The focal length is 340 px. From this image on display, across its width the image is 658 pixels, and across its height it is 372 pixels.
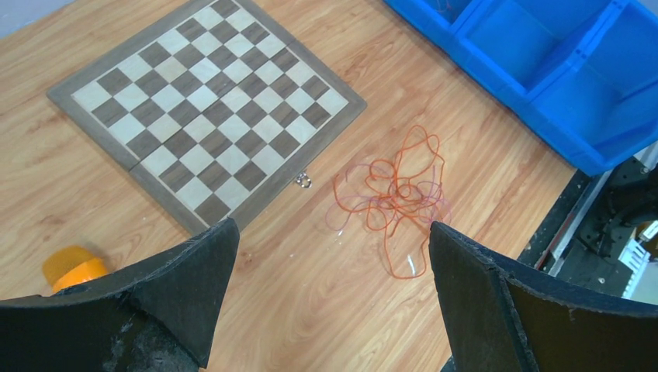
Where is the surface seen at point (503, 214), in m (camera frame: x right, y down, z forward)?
(0.252, 0.038, 0.500)

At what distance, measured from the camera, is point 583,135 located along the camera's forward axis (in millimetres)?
568

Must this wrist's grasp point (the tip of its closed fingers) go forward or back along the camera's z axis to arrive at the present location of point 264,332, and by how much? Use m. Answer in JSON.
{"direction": "forward", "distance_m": 0.247}

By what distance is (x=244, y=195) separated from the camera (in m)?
0.411

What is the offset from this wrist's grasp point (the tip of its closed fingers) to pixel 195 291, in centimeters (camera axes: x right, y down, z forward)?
(-4.2, 1.4, -4.6)

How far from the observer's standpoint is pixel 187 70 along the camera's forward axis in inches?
17.39

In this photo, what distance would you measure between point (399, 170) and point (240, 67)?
0.867 ft

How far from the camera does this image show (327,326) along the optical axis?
41.1 cm

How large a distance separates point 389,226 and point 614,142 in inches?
14.86

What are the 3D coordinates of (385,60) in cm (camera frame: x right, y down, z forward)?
(8.0, -20.7, 53.7)

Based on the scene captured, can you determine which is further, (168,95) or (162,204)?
(168,95)

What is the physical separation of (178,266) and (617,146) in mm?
622

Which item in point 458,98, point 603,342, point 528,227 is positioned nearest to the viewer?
point 603,342

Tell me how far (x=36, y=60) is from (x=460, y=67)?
60.5 centimetres

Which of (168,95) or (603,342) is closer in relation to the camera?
(603,342)

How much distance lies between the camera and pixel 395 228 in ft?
1.513

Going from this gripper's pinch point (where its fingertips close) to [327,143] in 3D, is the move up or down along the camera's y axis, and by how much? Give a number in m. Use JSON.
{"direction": "up", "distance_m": 0.078}

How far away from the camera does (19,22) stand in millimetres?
436

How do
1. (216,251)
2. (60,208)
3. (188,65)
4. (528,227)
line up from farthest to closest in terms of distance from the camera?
(528,227), (188,65), (60,208), (216,251)

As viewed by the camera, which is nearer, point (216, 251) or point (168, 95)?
point (216, 251)

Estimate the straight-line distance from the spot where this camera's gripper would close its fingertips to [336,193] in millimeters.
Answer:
311

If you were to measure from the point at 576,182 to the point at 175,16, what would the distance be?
0.663 metres

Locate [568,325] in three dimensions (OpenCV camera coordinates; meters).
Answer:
(0.043, 0.025, 0.062)

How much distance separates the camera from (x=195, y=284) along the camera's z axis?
10.3 centimetres

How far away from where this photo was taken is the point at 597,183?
1.787 feet

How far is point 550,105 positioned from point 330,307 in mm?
502

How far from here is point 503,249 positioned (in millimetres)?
484
